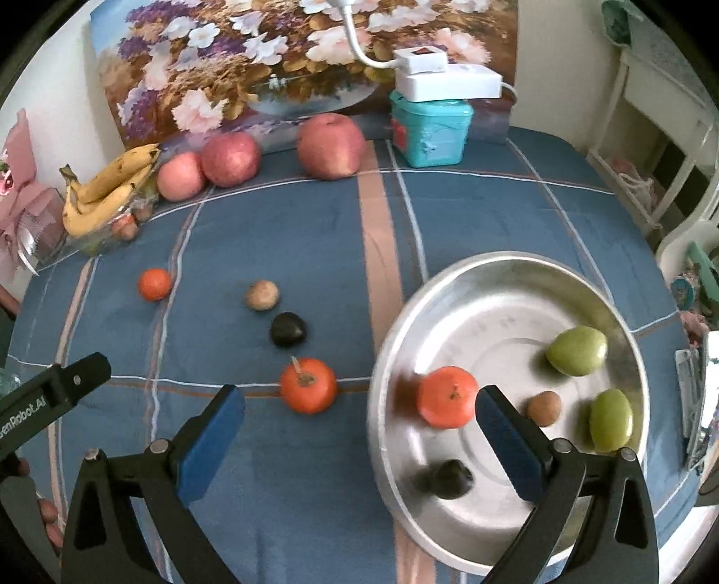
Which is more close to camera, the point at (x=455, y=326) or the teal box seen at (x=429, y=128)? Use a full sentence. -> Measured from the camera, the closer of the point at (x=455, y=326) and the teal box seen at (x=429, y=128) is the point at (x=455, y=326).
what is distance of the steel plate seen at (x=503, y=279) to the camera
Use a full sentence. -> Relative to the camera, the steel plate seen at (x=503, y=279) sits at a depth of 19.0 cm.
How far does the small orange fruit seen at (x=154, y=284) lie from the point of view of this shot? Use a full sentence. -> The distance between the lens and the small orange fruit seen at (x=154, y=284) is 20.3 cm.
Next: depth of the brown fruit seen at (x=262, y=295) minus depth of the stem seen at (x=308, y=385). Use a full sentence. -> The brown fruit seen at (x=262, y=295) is more remote from the camera than the stem seen at (x=308, y=385) by 4.3 cm.
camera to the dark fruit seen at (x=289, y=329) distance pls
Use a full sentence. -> The camera sees the dark fruit seen at (x=289, y=329) at a depth of 18.5 cm.
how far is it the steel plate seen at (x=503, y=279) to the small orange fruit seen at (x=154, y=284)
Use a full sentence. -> From the steel plate seen at (x=503, y=279) to the small orange fruit seen at (x=154, y=284) it is 30.0 cm.
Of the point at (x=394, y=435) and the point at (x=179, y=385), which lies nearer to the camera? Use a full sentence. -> Between the point at (x=394, y=435) and the point at (x=179, y=385), the one more in the foreground is the point at (x=394, y=435).
